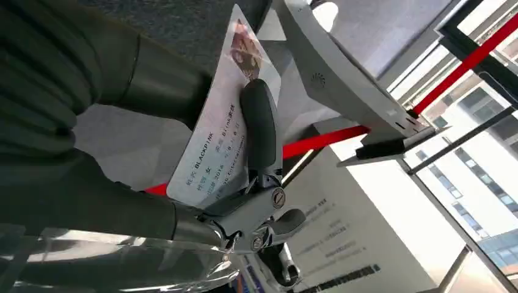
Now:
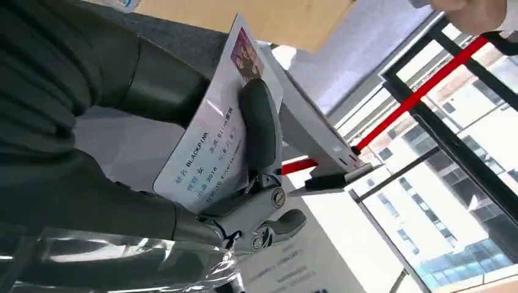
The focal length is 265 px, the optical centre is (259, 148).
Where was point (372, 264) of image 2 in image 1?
[429, 239]
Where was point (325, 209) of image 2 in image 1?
[375, 181]
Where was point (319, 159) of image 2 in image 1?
[370, 125]
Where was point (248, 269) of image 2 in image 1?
[294, 243]
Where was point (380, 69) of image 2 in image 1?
[436, 23]
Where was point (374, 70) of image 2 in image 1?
[429, 25]
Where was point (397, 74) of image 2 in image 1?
[459, 26]
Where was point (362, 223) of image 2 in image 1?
[416, 197]
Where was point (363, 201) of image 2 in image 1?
[417, 173]
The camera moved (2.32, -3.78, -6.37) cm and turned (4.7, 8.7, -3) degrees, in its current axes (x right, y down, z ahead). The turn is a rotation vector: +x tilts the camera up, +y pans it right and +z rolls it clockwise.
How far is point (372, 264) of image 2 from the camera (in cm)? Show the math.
In image 1: (429, 239)
Lens distortion: small
Corrected for the turn = (429, 239) rotated by (-4.7, -8.7, 3) degrees = (376, 263)
Shift in x = 376 - 372 = 4 px, too small to triangulate
Depth by eye ~ 326.0 cm
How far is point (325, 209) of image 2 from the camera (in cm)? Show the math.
In image 1: (375, 181)
Lens distortion: small
Corrected for the turn = (375, 181) rotated by (-4.7, -8.7, 3) degrees = (329, 206)
Shift in x = 329 - 325 = 4 px, too small to triangulate
Depth by eye ~ 347.4 cm
